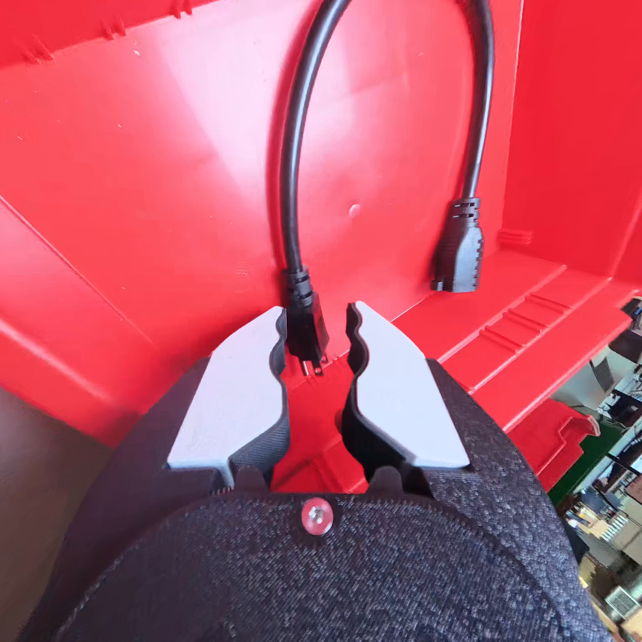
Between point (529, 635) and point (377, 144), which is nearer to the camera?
point (529, 635)

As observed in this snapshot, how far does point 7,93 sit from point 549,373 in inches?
10.22

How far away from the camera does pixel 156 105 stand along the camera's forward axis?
99 millimetres

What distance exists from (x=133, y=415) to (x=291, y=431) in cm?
9.5

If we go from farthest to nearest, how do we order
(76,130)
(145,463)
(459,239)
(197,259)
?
(459,239)
(197,259)
(76,130)
(145,463)

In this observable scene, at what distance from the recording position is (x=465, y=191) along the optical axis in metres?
0.179

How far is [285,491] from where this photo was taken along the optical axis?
149 millimetres

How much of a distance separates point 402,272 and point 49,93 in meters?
0.188

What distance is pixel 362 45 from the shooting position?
0.398 feet

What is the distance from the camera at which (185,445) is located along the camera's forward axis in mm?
64

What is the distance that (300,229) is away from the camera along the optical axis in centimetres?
14.6

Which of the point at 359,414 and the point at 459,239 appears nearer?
the point at 359,414

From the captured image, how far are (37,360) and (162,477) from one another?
0.054 m

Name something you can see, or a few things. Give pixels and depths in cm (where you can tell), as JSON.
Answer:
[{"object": "red bin", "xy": [174, 174], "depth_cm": 11.1}, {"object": "short black cord", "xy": [295, 174]}]

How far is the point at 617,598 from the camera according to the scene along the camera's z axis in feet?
11.941

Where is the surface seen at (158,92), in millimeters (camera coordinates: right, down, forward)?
(-59, -83, 98)

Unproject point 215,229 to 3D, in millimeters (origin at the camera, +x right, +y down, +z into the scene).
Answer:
(-50, -43, 127)

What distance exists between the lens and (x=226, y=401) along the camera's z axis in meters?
0.076
